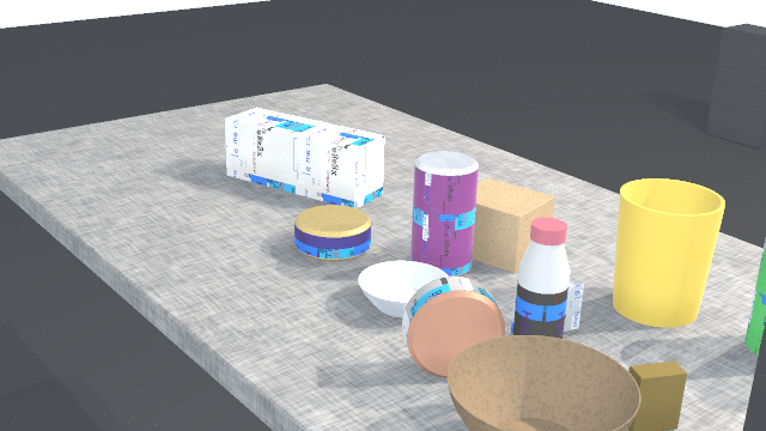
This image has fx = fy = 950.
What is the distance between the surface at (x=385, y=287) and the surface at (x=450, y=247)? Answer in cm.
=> 8.1 centimetres
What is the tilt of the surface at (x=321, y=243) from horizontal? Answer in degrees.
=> 90 deg
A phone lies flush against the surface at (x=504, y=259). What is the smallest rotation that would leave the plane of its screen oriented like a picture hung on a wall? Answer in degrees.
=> 0 deg
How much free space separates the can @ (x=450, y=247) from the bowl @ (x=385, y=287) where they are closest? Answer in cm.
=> 2.1 centimetres
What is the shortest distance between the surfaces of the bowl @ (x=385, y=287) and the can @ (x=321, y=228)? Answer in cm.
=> 6.7 centimetres
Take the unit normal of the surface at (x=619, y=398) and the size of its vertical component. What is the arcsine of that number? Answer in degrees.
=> 28 deg
